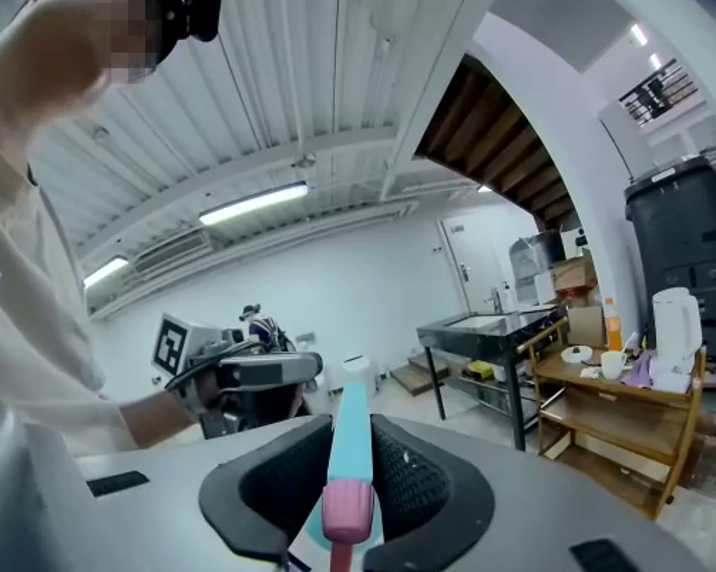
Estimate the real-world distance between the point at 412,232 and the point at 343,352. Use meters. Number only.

2.299

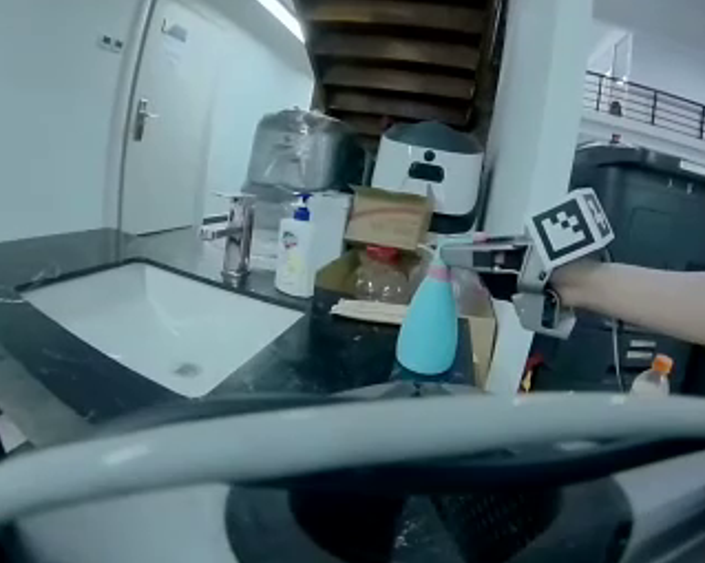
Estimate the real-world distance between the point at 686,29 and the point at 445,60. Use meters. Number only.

6.382

